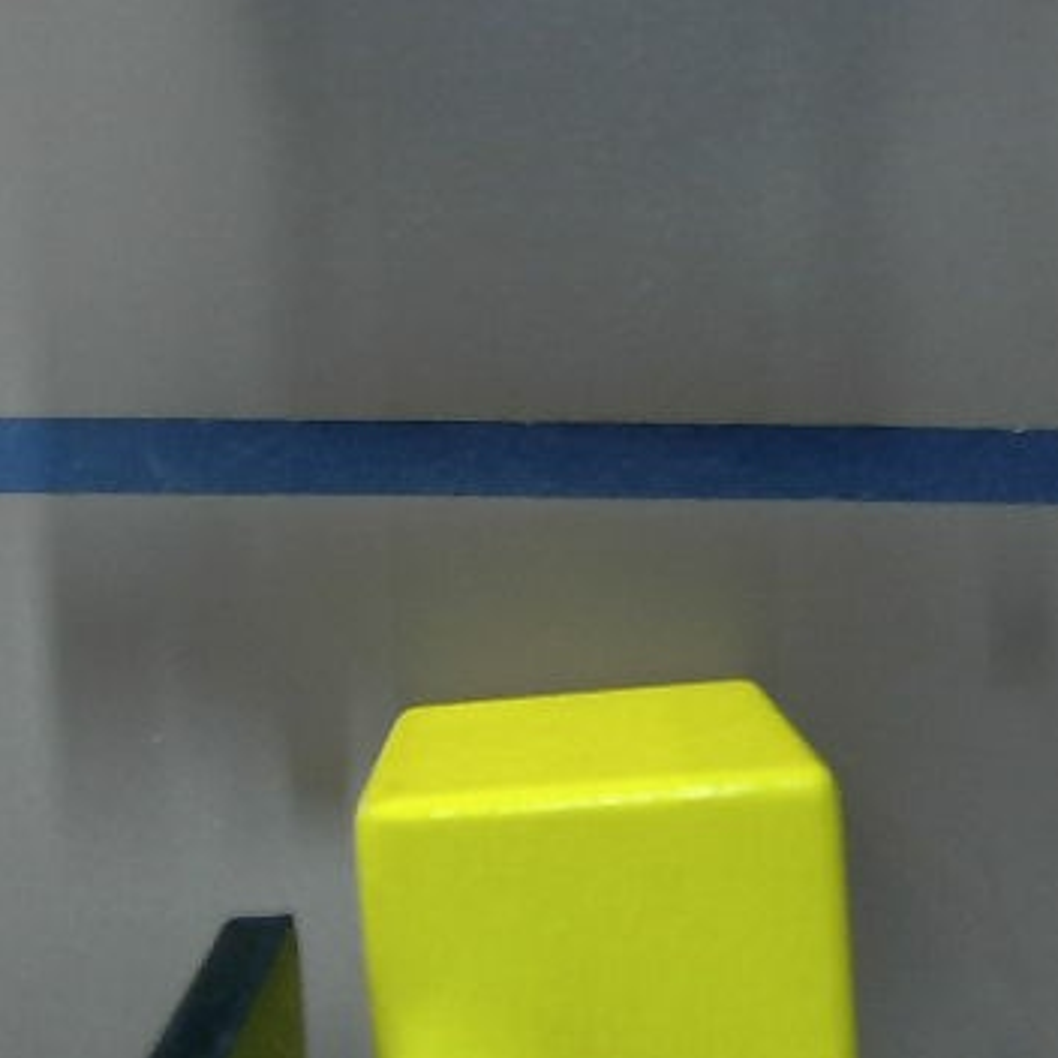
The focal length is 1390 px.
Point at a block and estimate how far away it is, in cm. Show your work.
Position in the image: (605, 891)
Edge pixels: (372, 980), (846, 947)
Apparent size = √((846 - 372)² + (980 - 947)²) = 475 px
Real size ≈ 4.8 cm
Depth = focal length · real size / apparent size = 1390 · 4.8 / 475 = 14.0 cm
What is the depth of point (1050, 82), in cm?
18.3
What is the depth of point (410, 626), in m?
0.18
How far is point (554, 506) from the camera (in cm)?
18.3
